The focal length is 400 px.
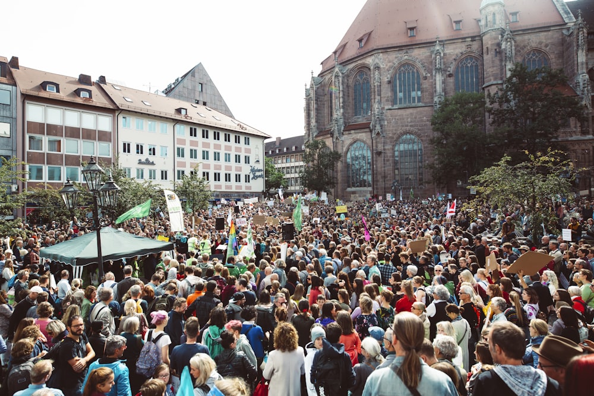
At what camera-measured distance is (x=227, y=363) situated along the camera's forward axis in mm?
4473

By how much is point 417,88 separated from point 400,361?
47.6 m

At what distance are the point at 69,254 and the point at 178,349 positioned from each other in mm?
7640

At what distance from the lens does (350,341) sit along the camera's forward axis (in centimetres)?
475

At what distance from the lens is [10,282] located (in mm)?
8992

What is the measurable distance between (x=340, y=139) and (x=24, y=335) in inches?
1829

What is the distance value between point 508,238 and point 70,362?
1546 cm

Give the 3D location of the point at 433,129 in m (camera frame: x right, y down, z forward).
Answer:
(13.35, -6.69, 38.88)

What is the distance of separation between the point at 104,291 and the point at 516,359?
558 cm

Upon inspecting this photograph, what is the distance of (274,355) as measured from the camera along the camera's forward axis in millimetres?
4363

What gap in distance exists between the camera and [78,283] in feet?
25.2

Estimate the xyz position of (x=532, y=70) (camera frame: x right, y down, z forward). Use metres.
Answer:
(20.69, -11.22, 34.88)

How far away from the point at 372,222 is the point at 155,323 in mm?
18152

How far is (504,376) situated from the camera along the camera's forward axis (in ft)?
8.93

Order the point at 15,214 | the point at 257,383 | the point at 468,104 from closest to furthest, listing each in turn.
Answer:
the point at 257,383, the point at 15,214, the point at 468,104

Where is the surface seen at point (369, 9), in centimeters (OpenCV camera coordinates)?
(984, -2569, 5416)

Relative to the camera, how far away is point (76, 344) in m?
4.51

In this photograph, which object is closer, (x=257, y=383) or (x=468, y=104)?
(x=257, y=383)

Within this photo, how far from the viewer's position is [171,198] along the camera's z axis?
43.3 ft

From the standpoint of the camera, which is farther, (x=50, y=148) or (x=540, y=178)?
(x=50, y=148)

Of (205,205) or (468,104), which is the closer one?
(205,205)

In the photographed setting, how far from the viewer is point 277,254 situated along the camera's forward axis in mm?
11734

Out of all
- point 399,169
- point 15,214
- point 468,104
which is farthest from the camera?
point 399,169
